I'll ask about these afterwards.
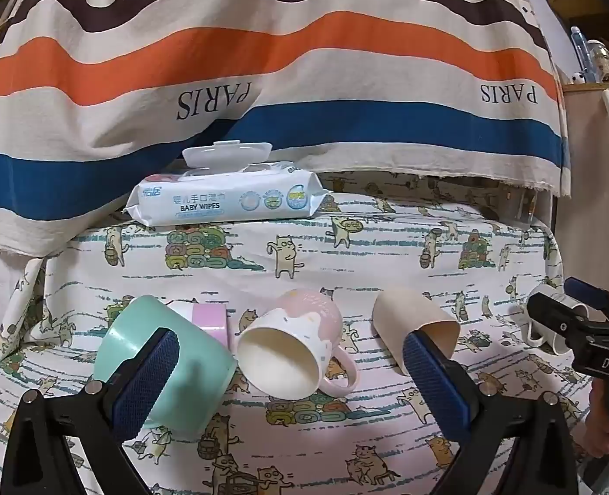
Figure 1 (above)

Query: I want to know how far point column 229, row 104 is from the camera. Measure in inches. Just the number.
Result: 12.0
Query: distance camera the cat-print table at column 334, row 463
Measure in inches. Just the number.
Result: 6.0
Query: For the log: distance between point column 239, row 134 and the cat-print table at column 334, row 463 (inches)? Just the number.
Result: 14.9
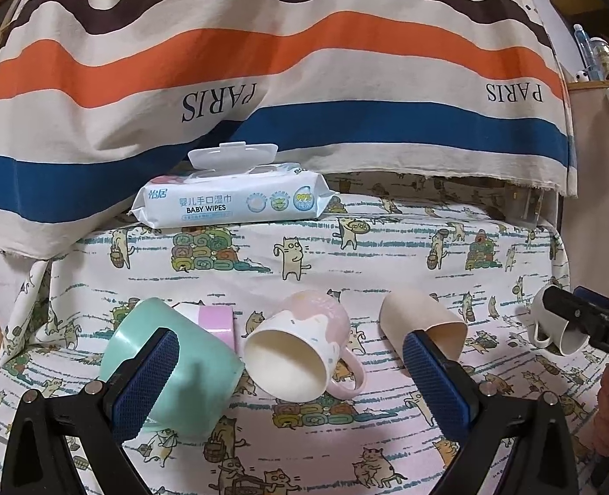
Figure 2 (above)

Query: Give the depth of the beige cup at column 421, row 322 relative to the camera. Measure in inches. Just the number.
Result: 9.8
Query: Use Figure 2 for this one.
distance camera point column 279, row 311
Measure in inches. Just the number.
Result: 9.3
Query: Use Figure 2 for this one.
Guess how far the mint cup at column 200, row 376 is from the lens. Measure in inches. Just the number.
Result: 5.9
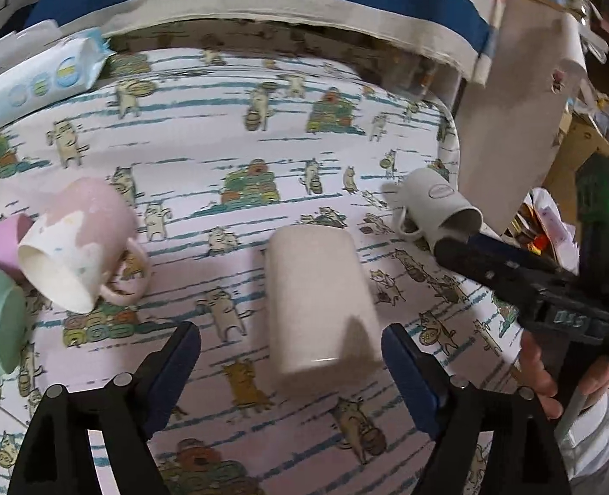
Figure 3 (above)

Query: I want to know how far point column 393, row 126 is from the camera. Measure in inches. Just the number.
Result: 14.9
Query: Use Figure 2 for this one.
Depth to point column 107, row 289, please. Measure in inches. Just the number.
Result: 10.3
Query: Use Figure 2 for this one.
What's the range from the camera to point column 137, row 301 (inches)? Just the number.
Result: 10.7
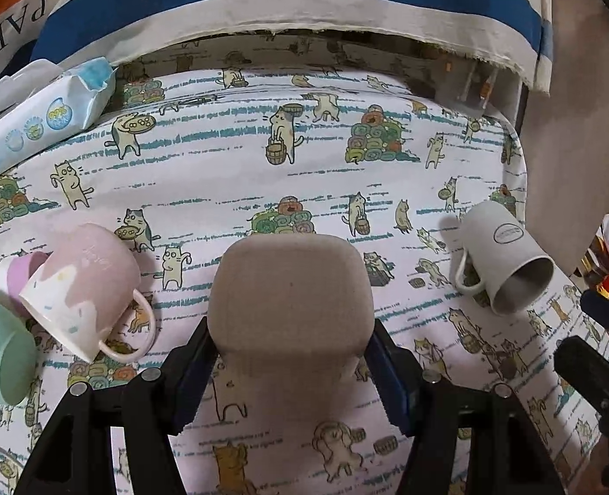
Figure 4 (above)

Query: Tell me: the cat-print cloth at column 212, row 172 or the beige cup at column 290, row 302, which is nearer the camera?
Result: beige cup
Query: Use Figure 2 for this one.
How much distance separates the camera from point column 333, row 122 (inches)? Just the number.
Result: 13.4
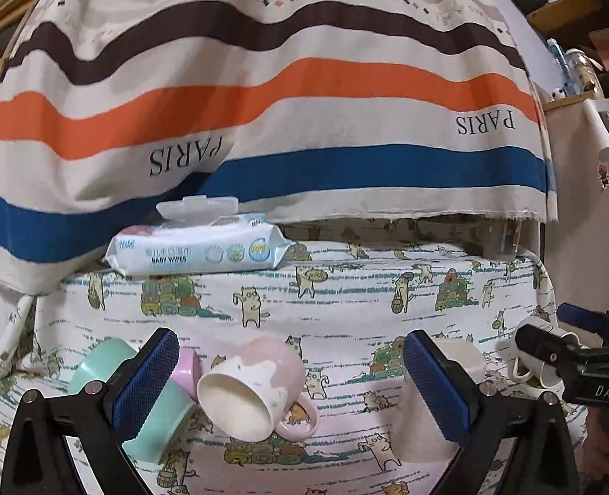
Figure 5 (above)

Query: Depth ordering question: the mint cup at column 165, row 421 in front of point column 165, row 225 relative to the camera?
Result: yes
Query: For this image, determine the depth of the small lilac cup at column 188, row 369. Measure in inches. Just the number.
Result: 9.4
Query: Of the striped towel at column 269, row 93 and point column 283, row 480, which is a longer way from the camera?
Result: striped towel at column 269, row 93
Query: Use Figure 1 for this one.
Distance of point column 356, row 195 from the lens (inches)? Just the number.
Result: 16.3
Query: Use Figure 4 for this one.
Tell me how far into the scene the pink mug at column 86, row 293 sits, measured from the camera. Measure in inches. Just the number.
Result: 5.4
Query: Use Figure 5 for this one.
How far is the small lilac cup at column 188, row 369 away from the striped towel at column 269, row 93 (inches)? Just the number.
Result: 14.7
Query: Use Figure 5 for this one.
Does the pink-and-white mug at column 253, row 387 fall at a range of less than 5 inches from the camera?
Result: no
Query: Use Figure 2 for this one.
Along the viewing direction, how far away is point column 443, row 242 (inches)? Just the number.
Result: 13.1
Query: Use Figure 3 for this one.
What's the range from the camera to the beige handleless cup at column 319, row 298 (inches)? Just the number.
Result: 6.0
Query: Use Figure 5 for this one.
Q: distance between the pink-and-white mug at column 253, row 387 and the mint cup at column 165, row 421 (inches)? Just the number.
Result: 3.1
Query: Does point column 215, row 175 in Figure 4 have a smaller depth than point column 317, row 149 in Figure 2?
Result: yes
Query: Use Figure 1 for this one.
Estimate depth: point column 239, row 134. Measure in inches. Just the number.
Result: 13.0
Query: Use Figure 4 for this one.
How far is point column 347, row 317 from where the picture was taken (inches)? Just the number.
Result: 3.8
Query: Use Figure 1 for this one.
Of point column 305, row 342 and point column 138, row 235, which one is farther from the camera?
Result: point column 138, row 235
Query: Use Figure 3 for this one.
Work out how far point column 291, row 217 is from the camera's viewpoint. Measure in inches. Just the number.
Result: 12.4
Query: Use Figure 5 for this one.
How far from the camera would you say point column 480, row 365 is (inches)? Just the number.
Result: 6.3
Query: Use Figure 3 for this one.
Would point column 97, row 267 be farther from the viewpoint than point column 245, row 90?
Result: no
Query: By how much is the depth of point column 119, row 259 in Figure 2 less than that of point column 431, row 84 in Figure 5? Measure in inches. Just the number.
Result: 4.1
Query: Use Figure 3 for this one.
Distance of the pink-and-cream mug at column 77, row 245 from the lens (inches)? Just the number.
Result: 5.3
